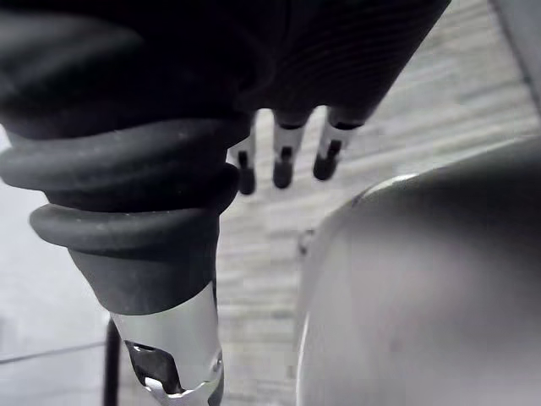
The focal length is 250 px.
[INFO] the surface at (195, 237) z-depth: 0.062 meters
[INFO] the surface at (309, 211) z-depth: 0.657 meters
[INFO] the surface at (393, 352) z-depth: 0.126 meters
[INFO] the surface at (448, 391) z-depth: 0.132 meters
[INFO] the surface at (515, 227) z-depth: 0.107 meters
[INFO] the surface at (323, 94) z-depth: 0.100 meters
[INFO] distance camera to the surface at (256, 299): 0.676 meters
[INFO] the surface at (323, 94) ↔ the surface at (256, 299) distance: 0.640 meters
